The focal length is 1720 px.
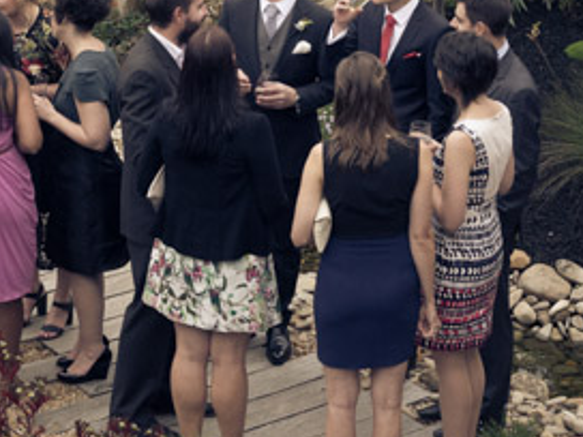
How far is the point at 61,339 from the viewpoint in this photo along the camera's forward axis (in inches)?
305

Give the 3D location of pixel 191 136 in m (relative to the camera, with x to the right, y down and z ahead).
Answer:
(-0.35, -0.29, 5.97)

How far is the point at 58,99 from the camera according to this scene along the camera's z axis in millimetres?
6884

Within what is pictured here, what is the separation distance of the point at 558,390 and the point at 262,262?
2425mm

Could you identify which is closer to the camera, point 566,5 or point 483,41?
point 483,41

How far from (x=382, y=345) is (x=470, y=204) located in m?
0.59

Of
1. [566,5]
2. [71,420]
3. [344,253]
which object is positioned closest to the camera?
[344,253]

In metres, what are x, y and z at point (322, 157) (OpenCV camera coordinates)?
(0.10, -0.20, 5.77)

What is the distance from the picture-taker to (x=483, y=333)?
6261 millimetres

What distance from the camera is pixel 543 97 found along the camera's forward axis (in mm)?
10555

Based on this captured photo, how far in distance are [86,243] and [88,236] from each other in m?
0.03

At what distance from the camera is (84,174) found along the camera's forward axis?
7015mm

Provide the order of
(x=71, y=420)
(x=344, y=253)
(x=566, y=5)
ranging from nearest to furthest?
(x=344, y=253) < (x=71, y=420) < (x=566, y=5)

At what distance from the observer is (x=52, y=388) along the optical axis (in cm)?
729

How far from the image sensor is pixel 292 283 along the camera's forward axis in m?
7.71

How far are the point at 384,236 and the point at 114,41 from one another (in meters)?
6.14

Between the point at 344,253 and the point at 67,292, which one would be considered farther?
the point at 67,292

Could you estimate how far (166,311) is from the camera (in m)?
6.28

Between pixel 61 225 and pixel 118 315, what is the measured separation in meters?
1.00

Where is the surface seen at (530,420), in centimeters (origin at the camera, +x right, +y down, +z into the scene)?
(100, 84, 730)

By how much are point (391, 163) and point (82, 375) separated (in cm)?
218

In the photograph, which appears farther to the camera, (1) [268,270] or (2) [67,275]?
(2) [67,275]

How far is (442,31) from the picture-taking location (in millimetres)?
6928
